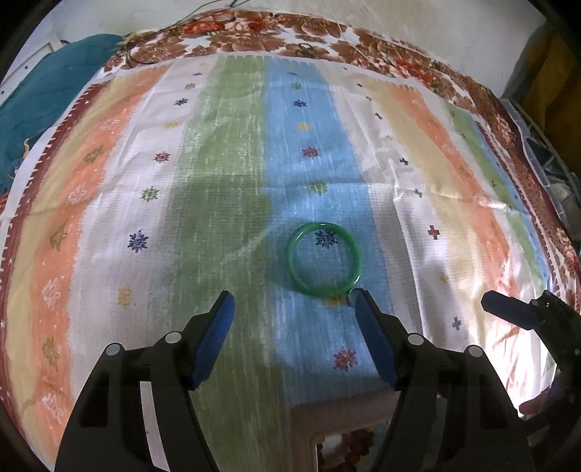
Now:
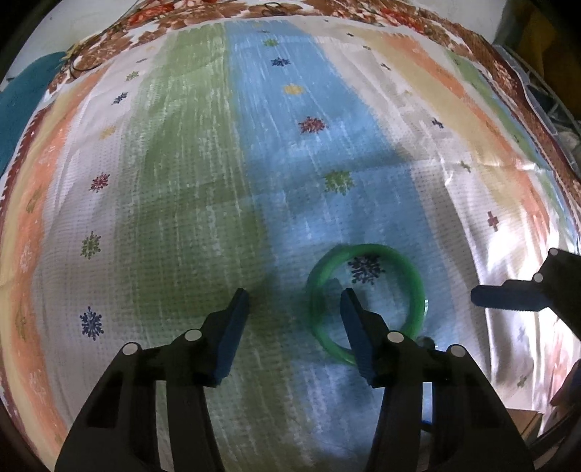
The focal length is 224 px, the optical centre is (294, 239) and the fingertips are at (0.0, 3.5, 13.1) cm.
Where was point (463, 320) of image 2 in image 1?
[395, 290]
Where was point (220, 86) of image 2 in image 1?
[255, 113]
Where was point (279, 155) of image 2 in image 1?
[286, 167]
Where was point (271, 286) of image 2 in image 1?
[267, 236]
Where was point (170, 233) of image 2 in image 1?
[212, 197]
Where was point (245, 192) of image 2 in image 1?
[262, 184]
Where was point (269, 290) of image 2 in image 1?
[266, 238]
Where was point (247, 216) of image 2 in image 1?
[261, 197]
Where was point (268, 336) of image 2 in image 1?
[259, 265]
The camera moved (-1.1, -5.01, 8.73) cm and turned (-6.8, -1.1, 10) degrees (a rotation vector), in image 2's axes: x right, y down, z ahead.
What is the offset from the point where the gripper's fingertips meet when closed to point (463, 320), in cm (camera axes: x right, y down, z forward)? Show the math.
Match in image 1: (395, 290)
Lens distortion: too large to triangulate
Estimated depth ~ 11.8 cm
Right of the camera ~ 12.1 cm
Down from the camera ~ 5.8 cm
Offset = (right, down, depth) - fingertips = (12.1, 5.8, 11.8) - (0.0, 3.5, 13.1) = (12.1, 2.3, -1.3) cm
Between the fingers? no
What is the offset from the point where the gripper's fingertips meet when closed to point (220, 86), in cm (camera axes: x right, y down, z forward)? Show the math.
Match in image 1: (255, 113)
Lens distortion: too large to triangulate
Estimated depth ~ 17.1 cm
Right of the camera ~ -7.2 cm
Down from the camera ~ -15.0 cm
Offset = (right, down, depth) - fingertips = (-7.2, -15.0, 17.1) - (0.0, 3.5, 13.1) = (-7.2, -18.5, 4.0) cm
Between the fingers? no
